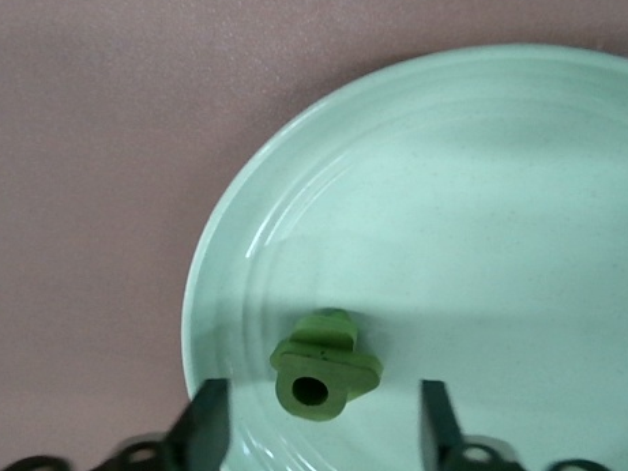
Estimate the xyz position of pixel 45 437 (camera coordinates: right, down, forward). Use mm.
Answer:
(-116, 88, 240)

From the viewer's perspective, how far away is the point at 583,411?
178 mm

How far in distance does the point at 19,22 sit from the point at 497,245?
17.6cm

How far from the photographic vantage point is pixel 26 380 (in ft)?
0.763

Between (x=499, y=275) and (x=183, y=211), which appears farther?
(x=183, y=211)

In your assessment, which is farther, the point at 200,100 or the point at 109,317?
the point at 109,317

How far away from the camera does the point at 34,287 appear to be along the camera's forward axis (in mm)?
217

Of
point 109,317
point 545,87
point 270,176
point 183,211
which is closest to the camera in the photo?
point 545,87

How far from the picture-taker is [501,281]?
0.561 feet

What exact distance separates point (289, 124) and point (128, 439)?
16.0cm

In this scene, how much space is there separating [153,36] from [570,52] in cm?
12.8

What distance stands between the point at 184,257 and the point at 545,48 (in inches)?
5.45

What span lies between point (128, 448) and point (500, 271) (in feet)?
0.391

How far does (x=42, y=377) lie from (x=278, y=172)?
5.75 inches

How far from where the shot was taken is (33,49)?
186 mm

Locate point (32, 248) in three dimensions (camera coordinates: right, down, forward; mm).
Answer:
(-108, 5, 211)

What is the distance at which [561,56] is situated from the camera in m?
0.126

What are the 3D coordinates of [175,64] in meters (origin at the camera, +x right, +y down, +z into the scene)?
(-0.045, -0.056, 0.176)

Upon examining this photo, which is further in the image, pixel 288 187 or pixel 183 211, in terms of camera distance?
pixel 183 211

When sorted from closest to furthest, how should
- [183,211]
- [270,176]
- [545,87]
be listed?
[545,87]
[270,176]
[183,211]

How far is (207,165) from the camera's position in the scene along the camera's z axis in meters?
0.185

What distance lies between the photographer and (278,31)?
0.544ft

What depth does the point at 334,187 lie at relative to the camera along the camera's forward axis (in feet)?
0.560
